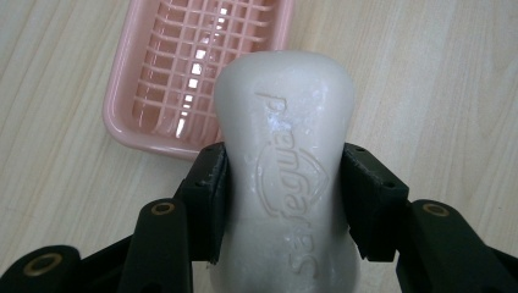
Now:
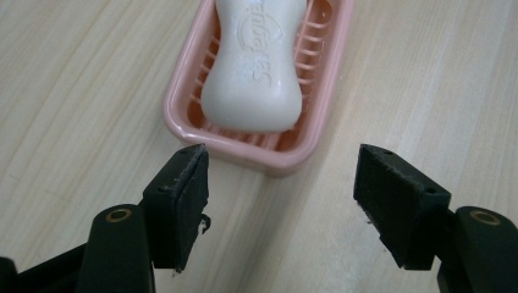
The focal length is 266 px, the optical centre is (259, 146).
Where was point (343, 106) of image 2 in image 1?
hidden
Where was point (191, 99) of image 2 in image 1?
[134, 99]
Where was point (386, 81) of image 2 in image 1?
[339, 57]
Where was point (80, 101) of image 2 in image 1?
[24, 114]
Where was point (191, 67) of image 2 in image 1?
[127, 69]
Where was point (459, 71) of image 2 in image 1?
[414, 38]
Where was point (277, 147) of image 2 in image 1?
hidden
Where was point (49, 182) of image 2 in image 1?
[7, 200]
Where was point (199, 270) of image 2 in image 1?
hidden
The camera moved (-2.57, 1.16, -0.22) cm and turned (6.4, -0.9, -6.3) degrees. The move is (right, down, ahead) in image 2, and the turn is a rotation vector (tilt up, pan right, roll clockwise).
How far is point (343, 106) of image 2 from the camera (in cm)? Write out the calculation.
Match in image 1: hidden, so can't triangulate
Depth ≈ 17.2 cm
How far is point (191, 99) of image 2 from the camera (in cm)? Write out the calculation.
Match in image 1: (134, 99)
Lens distortion: small
Without the rotation = (134, 99) rotated by (-6.4, 0.9, 6.3) degrees = (145, 117)
Shift in x = 145 - 191 = -46 px
Pixels from centre = 145 - 259 = -114 px
Depth = (focal length · move right - pixels from centre · move ahead) / shift = (266 · (-2.57) - (-114) · (-0.22)) / (-46) = (-683.62 - 25.08) / (-46) = -708.7 / (-46) = 15.4 cm
